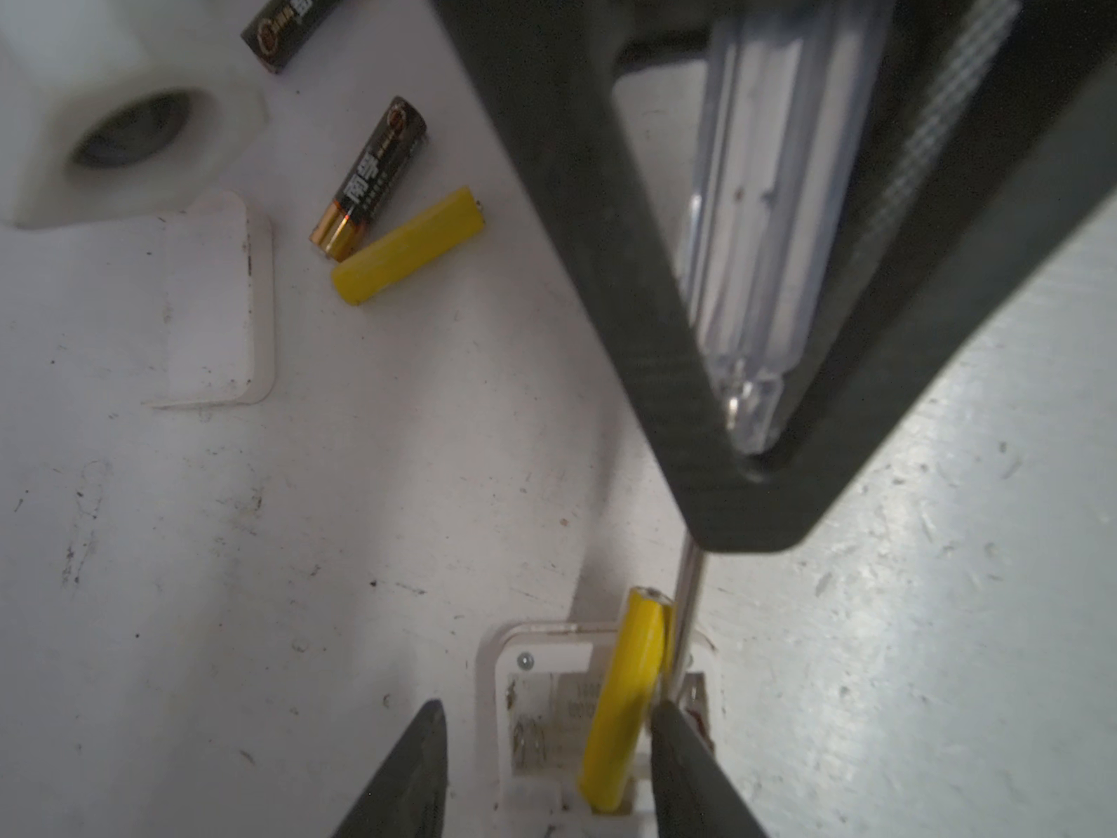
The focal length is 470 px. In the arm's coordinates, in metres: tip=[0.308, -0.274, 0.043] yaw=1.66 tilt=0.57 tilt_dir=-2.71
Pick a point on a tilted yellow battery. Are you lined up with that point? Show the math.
Tilted yellow battery: at (624, 696)
Going straight down, the gripper lands at: (551, 674)
Error right in the image ≈ 0.018 m
Error up in the image ≈ 0.000 m
Image right, in the arm's axes = (cos(yaw), sin(yaw)) = (cos(1.66), sin(1.66)) = (-0.089, 0.996)
Image up, in the arm's axes = (-sin(yaw), cos(yaw)) = (-0.996, -0.089)
Move = error right · image right + error up · image up = 0.018 · (-0.089, 0.996) + 0.000 · (-0.996, -0.089) = (-0.002, 0.018) m
Target = tip + move = (0.308, -0.274) + (-0.002, 0.018) = (0.306, -0.256) m
Distance to move = √((-0.002)² + 0.018²) = 0.018 m
Lined up (within 0.02 m)? 0.018 < 0.02, so yes
